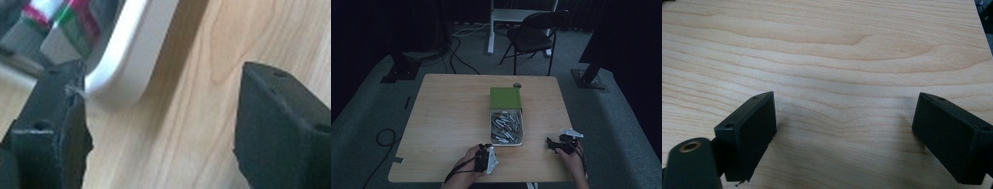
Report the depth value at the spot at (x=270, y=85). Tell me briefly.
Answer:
The camera is 93 mm from the spot at (x=270, y=85).
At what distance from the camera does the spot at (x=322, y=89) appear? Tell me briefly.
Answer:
I'd say 145 mm.
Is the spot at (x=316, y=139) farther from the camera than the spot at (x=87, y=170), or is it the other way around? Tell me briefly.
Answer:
The spot at (x=87, y=170) is further.
